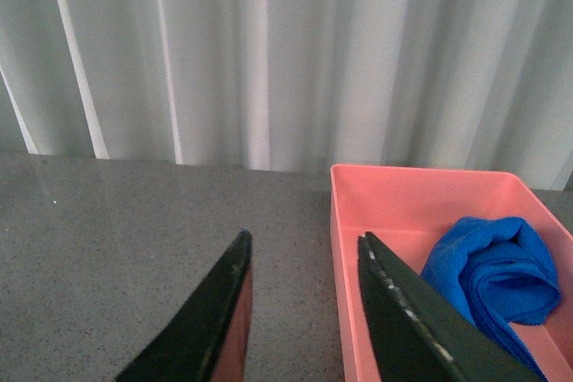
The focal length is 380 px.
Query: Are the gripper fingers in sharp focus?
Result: No, they're blurry.
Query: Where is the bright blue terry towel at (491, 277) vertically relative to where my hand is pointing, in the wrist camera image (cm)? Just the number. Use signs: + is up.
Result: -21.8
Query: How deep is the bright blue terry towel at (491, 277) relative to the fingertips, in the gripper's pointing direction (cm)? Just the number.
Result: 18.6
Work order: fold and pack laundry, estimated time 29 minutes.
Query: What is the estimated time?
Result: The estimated time is 29 minutes.
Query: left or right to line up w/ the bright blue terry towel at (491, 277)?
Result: right
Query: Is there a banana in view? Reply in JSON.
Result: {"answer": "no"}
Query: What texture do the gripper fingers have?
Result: They have ridges along their edges.
